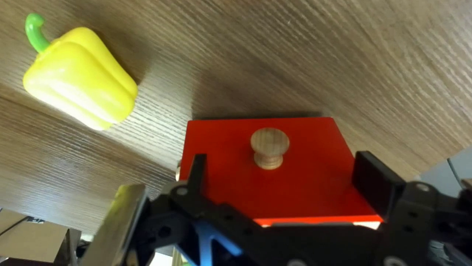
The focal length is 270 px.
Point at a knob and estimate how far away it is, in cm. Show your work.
Position in the image: (270, 146)
Endpoints: (269, 127), (269, 170)
Size in pixels = 170 - 127 = 43 px
True size: about 2.7 cm
Distance from the camera = focal length * true size / size in pixels = 270 * 2.7 / 43 = 17.0 cm
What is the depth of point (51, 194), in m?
0.296
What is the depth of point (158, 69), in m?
0.200
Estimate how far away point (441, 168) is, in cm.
59.3
